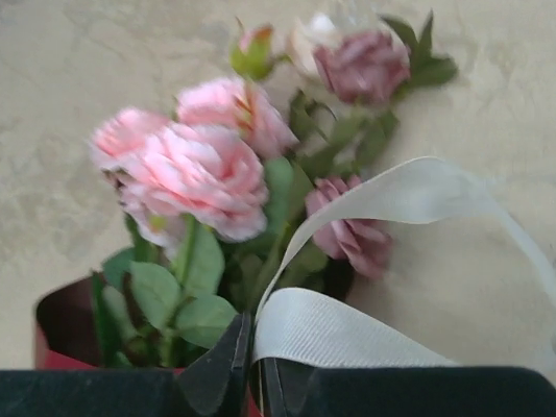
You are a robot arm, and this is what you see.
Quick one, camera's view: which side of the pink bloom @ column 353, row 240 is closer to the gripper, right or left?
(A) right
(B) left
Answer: B
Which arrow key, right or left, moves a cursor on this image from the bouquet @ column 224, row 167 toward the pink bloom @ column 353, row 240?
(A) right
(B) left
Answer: A
